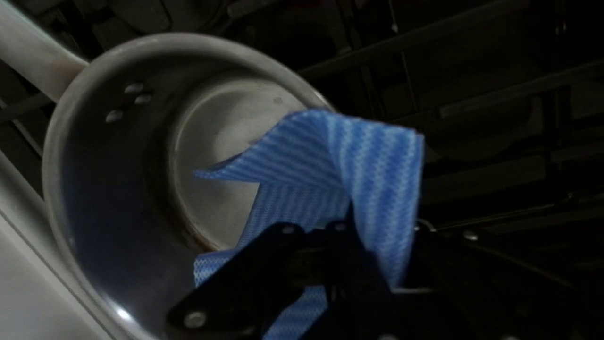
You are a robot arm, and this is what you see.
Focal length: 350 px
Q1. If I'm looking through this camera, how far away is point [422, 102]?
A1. Around 9.2 inches

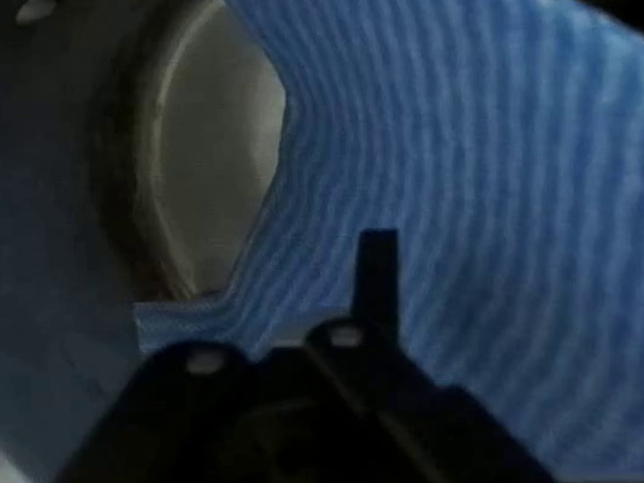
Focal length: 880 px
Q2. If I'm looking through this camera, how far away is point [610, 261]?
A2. Around 5.9 inches

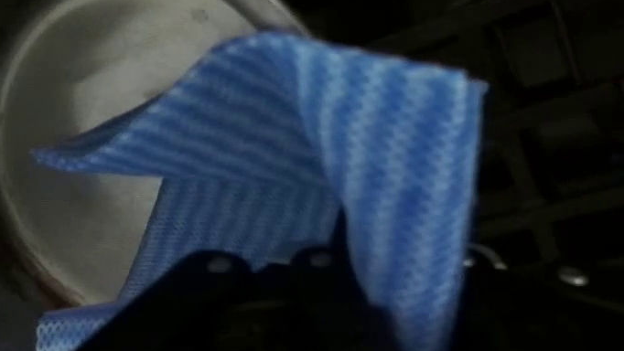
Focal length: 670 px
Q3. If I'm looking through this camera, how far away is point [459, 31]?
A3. Around 10.4 inches

